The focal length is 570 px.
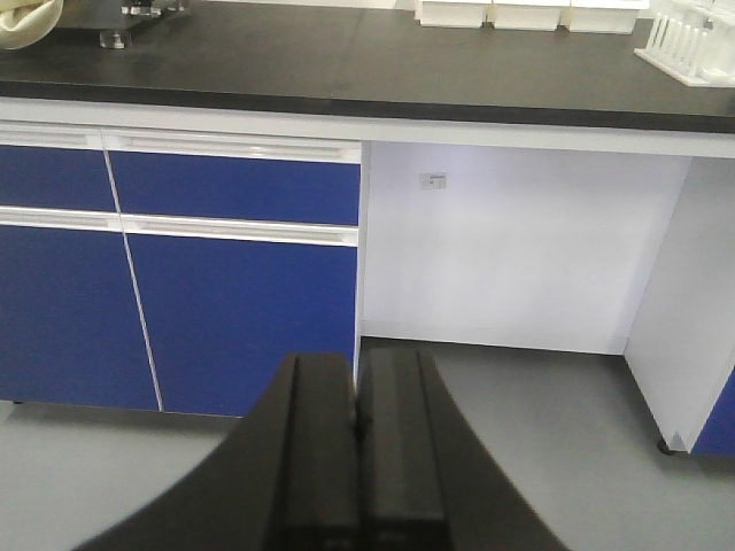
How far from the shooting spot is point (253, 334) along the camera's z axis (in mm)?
1049

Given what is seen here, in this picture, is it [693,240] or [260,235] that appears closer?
[260,235]

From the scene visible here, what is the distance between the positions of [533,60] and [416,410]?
1.036 metres

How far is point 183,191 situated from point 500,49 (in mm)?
636

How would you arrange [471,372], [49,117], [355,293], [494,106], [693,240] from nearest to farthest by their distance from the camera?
1. [494,106]
2. [49,117]
3. [355,293]
4. [693,240]
5. [471,372]

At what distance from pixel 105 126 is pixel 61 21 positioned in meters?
0.260

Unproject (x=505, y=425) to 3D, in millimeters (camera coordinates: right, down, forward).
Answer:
(317, 370, 1204)

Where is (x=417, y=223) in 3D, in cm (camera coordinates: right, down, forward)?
(14.0, -6.1, 128.0)

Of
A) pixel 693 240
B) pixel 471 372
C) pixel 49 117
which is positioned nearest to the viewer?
pixel 49 117

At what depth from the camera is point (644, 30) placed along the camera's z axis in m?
1.230

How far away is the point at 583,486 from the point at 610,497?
0.048 m

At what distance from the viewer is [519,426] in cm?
120.5

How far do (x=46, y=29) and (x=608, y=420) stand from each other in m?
1.287

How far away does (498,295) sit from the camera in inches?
53.54

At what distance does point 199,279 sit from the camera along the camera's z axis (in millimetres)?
994

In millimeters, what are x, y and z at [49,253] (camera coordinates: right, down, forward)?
(-526, 5, 985)

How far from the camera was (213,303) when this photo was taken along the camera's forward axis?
3.343 feet

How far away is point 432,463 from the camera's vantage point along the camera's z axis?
8.0 centimetres

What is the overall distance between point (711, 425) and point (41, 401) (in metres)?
1.299

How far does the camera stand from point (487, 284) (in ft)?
4.416

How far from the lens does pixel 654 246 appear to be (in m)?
1.254

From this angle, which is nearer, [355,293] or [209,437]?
[355,293]

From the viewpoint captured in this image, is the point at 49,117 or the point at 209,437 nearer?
the point at 49,117
